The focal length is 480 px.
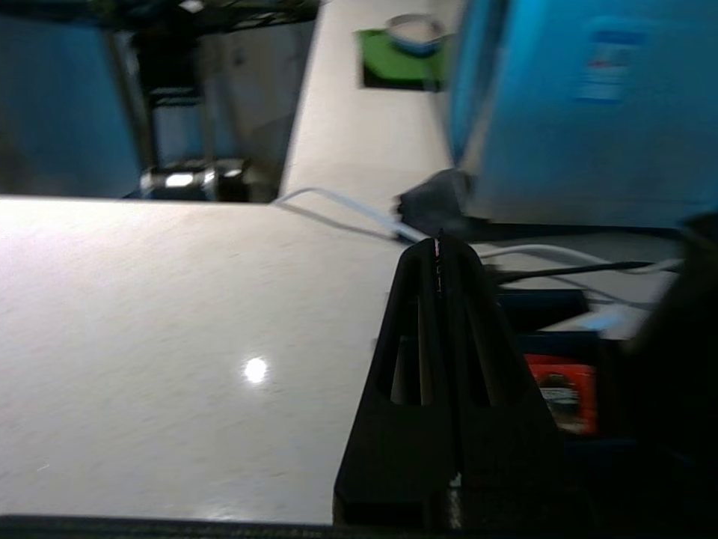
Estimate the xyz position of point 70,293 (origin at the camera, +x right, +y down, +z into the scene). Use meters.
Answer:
(-0.285, 0.025, 0.489)

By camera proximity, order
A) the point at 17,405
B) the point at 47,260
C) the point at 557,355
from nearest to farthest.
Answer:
the point at 557,355 → the point at 17,405 → the point at 47,260

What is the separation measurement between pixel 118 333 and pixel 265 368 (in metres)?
0.145

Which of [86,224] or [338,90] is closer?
[86,224]

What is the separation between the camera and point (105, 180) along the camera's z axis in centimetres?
185.4

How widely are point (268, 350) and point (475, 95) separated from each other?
0.336 meters

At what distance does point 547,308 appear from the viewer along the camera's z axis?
354mm

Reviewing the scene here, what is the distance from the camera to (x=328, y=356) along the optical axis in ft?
1.391

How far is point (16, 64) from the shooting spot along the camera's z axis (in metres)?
1.437

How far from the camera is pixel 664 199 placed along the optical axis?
0.504 meters

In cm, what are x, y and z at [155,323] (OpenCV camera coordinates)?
(-19.0, 5.1, 45.8)

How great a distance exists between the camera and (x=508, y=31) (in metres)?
0.405

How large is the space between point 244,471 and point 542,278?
0.327 m

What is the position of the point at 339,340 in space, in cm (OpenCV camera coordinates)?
(-1.7, 6.6, 43.9)

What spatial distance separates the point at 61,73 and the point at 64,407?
151.7 centimetres

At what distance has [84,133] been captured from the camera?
1.749 meters

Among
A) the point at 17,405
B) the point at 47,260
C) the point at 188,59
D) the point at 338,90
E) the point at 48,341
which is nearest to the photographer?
the point at 17,405

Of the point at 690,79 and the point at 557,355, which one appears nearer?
the point at 557,355

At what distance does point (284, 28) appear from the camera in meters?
1.509

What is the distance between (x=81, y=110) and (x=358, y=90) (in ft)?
3.978

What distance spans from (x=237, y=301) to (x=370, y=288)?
0.133 m

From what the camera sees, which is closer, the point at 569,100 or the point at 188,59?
the point at 569,100

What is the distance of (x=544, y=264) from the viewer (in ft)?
1.589
